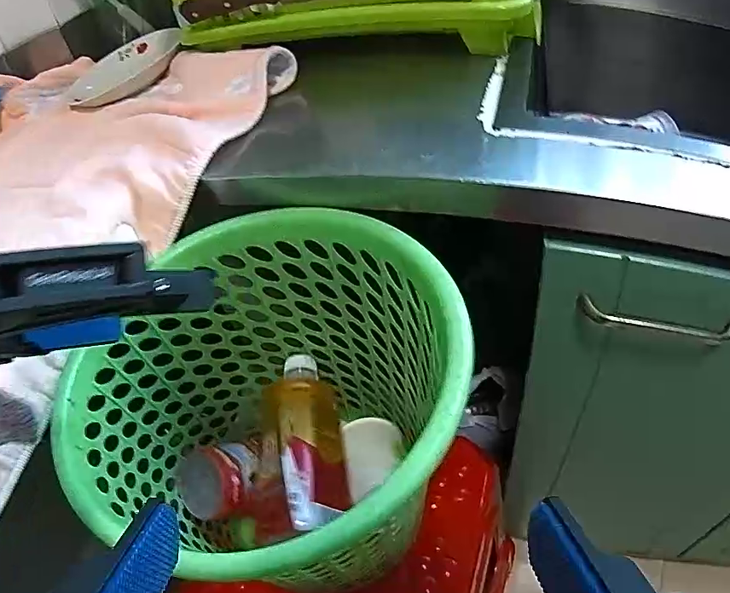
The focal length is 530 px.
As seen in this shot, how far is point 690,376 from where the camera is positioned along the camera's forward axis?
386 millimetres

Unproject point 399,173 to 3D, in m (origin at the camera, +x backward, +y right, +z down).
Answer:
(-0.352, 0.024, -0.085)

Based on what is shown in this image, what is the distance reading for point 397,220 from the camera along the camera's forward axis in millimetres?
379

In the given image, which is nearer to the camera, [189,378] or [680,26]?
[189,378]

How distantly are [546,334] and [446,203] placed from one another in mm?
145

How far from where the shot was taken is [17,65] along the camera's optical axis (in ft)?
2.288

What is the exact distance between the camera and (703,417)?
419 mm

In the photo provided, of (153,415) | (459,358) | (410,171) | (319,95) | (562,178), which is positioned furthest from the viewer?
(319,95)

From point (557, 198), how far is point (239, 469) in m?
0.305

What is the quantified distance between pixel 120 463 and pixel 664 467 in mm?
551

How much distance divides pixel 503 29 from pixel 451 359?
0.354 m

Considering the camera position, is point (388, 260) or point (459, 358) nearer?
point (459, 358)

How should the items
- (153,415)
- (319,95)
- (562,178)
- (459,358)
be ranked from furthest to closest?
(319,95)
(153,415)
(562,178)
(459,358)

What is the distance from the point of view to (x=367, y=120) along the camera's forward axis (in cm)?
41.1

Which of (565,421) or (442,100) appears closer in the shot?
(442,100)

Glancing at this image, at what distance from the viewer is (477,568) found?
42.4 centimetres

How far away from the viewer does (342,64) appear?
1.666 ft

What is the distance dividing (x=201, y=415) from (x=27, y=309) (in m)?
0.329

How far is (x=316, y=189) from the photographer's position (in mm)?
376

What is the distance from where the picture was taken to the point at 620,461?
521 millimetres

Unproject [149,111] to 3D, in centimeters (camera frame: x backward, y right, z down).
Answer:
(-48.6, -21.7, -19.7)

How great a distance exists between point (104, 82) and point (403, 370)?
0.562 metres

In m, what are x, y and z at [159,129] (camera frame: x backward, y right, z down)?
(-0.441, -0.185, -0.158)
